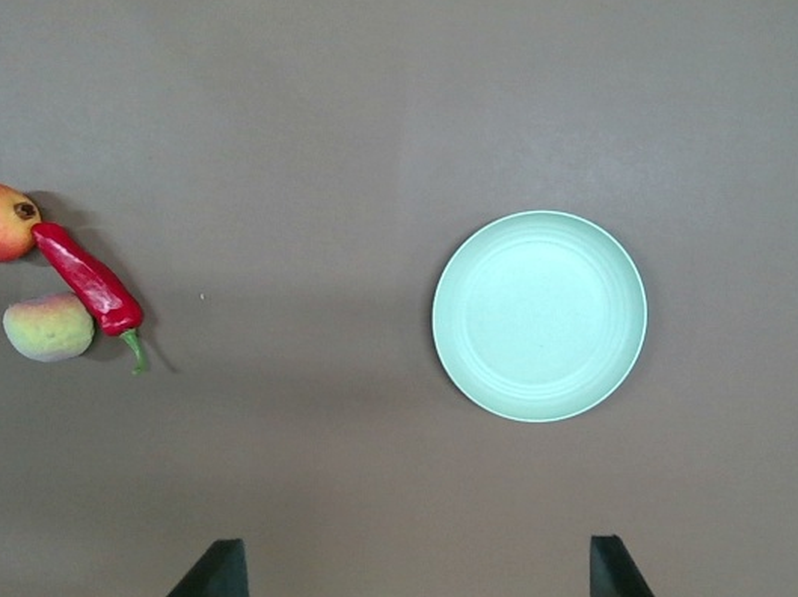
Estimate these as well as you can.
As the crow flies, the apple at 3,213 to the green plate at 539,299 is 54.3 centimetres.
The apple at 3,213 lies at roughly 56.9 centimetres from the camera.
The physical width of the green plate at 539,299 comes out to 22.2 centimetres.
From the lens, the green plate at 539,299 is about 62.2 centimetres away.
